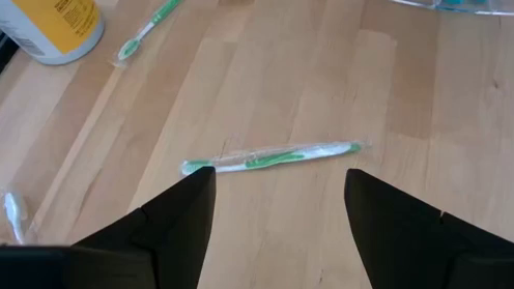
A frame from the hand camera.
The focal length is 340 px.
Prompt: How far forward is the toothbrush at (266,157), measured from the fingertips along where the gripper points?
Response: ~22.1 centimeters

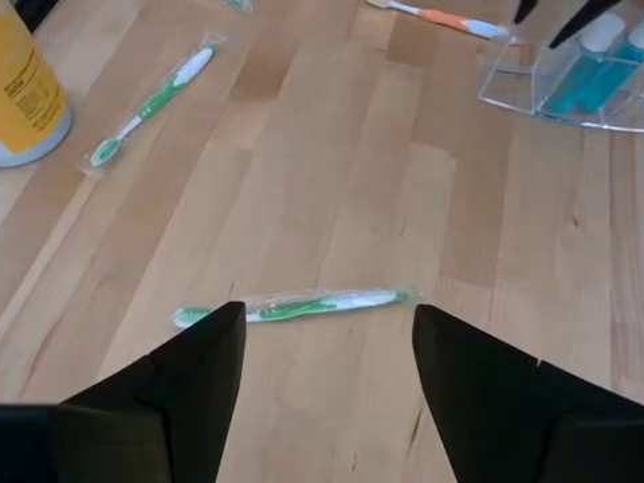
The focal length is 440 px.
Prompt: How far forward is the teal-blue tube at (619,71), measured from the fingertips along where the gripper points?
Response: ~32.6 centimeters

